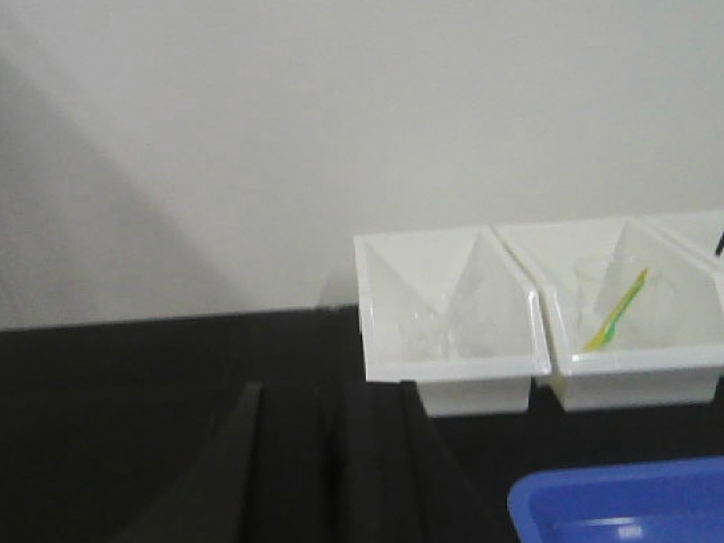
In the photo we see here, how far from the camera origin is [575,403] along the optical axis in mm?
586

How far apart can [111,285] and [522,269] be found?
50.4 cm

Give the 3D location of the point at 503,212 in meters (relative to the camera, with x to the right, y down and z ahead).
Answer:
(0.170, -0.072, 0.801)

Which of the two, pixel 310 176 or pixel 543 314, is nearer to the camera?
pixel 543 314

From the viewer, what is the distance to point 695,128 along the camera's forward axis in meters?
0.775

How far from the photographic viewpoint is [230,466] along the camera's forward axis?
0.089m

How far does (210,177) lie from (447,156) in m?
0.281

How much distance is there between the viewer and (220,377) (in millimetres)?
684

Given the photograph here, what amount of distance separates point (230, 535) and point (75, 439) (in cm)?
59.6

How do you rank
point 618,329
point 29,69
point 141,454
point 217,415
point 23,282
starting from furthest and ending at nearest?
point 23,282 → point 29,69 → point 618,329 → point 217,415 → point 141,454

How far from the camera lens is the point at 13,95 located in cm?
72.8

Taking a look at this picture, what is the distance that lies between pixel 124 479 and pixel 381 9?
1.758 ft

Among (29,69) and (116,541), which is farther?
(29,69)

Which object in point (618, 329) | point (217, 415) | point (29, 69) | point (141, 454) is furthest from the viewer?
point (29, 69)

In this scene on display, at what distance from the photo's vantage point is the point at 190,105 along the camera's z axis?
740 mm

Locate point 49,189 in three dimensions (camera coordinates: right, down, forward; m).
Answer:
(-0.372, -0.098, 0.768)

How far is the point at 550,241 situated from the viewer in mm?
746

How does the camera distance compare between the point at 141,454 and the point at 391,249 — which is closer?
the point at 141,454

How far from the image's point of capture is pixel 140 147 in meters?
0.754

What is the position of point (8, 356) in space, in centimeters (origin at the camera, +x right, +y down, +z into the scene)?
(-41.8, 10.0, 76.3)

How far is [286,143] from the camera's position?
2.491 feet

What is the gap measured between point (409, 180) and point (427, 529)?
718 millimetres

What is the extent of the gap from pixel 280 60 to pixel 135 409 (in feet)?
1.325
